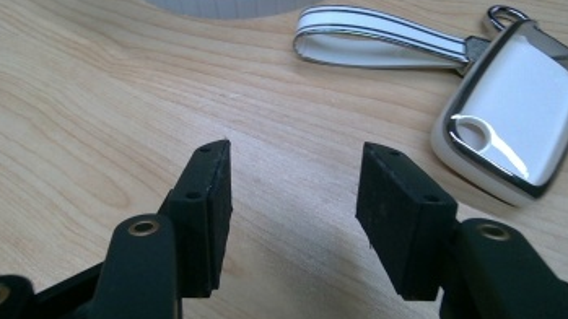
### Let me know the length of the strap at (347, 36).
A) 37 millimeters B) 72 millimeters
B) 72 millimeters

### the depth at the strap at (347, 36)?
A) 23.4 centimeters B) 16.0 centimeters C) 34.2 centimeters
B) 16.0 centimeters

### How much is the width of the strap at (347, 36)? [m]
0.022 meters

